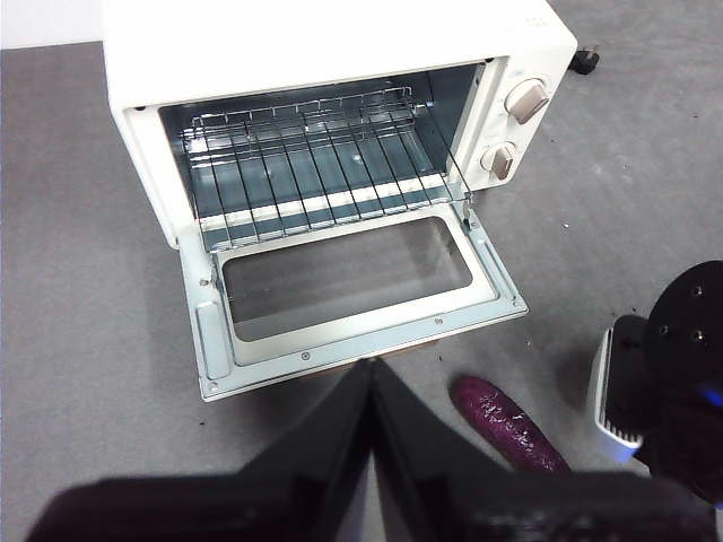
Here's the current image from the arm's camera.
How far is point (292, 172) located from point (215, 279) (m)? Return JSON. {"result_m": 0.141}
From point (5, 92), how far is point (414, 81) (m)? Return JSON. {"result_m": 0.491}
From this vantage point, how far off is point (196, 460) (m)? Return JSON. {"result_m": 0.422}
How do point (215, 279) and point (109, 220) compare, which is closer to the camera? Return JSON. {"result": "point (215, 279)"}
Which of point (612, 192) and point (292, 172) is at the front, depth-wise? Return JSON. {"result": "point (292, 172)"}
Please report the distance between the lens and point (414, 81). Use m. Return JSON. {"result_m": 0.567}
